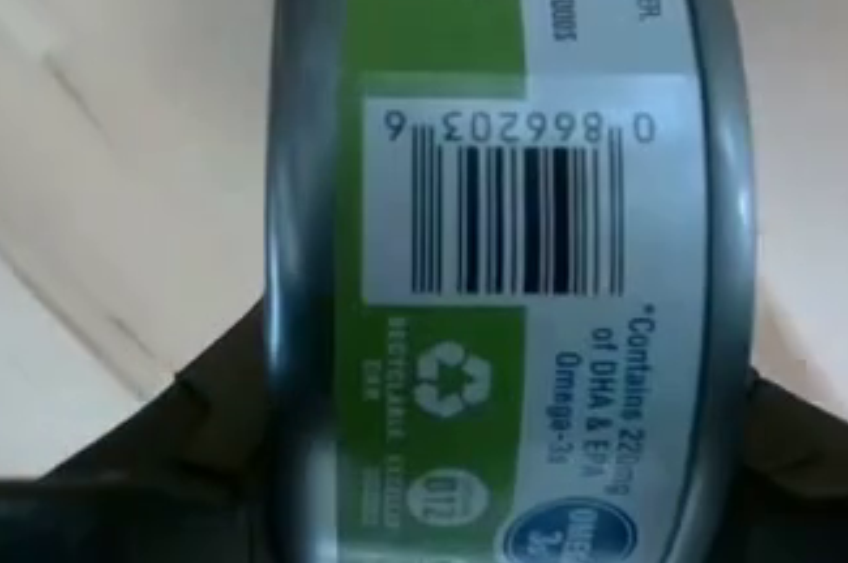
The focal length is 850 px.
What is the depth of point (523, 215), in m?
0.060
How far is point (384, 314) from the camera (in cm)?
6.0
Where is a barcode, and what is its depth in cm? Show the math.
Location: (517, 204)
Opposite edges: (410, 211), (624, 211)
Span in pixels = 624 − 410 = 214 px
True span ≈ 1.5 cm
Depth = focal length × true span / span in pixels = 850 × 1.5 / 214 = 6.0 cm
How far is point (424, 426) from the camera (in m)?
0.061
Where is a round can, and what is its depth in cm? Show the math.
Location: (512, 149)
Opposite edges: (267, 228), (752, 228)
Span in pixels = 752 − 267 = 485 px
True span ≈ 3.5 cm
Depth = focal length × true span / span in pixels = 850 × 3.5 / 485 = 6.1 cm
